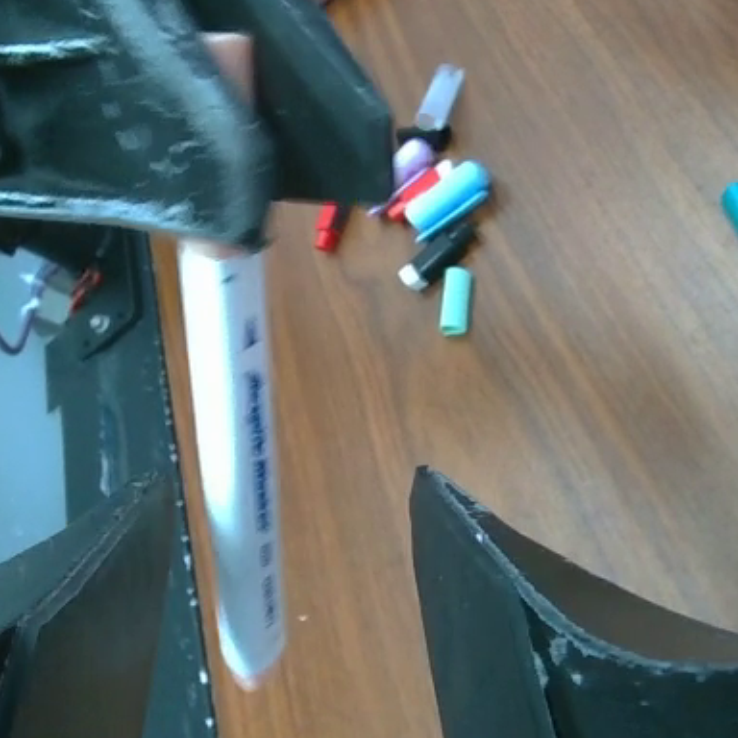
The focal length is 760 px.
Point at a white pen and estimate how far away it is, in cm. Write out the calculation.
Location: (248, 479)
Endpoints: (198, 466), (275, 461)
Span in pixels = √((275 - 198)² + (466 - 461)²) = 77 px
Actual span ≈ 1.2 cm
Distance from the camera = focal length · actual span / span in pixels = 760 · 1.2 / 77 = 11.8 cm
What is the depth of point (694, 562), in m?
0.264
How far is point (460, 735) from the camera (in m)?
0.104
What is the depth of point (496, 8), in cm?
40.0
